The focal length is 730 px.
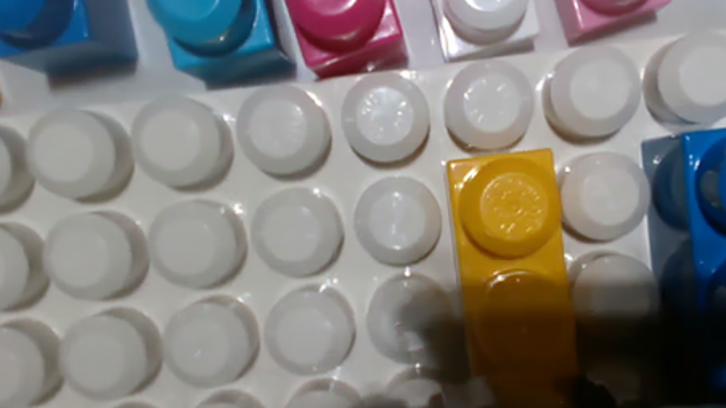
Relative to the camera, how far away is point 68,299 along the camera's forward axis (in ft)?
0.768

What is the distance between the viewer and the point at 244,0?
0.210 metres

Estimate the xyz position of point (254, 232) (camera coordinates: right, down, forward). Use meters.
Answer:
(-0.033, 0.009, 0.225)

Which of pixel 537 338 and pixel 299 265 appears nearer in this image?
pixel 537 338

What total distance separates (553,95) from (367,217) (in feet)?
0.223

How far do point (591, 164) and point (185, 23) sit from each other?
0.125 meters

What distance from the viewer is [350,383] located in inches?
8.87

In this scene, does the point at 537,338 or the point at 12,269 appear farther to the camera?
the point at 12,269

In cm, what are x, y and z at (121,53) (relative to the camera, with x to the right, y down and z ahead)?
(-7.9, -4.9, 24.8)

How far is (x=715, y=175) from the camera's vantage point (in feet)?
0.605

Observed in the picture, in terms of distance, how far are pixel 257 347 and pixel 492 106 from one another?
10.4 cm

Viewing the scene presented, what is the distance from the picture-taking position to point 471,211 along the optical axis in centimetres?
20.2

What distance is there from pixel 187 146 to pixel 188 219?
0.022 m

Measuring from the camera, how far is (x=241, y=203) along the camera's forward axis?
231 mm

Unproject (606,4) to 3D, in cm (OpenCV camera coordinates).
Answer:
(7.6, -6.2, 22.5)

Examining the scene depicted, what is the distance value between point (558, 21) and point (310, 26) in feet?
0.308

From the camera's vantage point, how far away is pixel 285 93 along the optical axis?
0.219m

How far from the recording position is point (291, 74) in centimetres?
25.5

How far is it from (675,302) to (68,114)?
0.187 metres

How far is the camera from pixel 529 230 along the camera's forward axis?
7.81 inches
